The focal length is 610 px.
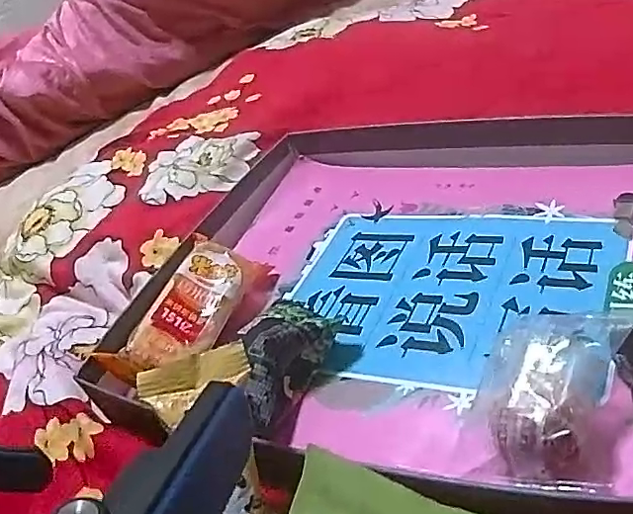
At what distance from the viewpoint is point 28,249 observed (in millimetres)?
456

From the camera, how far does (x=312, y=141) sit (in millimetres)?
410

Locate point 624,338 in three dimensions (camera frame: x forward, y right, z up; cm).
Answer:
(20.9, 11.6, -3.3)

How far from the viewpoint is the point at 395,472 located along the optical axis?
0.592 feet

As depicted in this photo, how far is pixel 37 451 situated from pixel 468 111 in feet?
1.177

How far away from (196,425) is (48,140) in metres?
0.776

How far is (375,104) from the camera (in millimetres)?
487

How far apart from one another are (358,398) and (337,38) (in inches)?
19.21

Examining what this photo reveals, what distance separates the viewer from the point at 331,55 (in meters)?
0.591

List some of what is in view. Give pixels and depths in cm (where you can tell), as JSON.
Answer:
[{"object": "clear-wrapped candy", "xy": [547, 389]}, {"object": "pink duvet", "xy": [146, 29], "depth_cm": 79.0}]

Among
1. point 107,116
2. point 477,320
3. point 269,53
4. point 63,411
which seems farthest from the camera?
point 107,116

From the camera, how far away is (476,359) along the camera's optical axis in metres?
0.242

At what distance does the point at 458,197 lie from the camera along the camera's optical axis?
337 mm

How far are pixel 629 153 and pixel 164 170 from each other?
339mm

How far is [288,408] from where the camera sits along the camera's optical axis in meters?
0.253

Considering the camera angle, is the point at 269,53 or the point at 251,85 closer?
the point at 251,85

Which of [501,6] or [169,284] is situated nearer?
[169,284]

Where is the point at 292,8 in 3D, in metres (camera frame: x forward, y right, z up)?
(0.905, -0.051, 0.388)
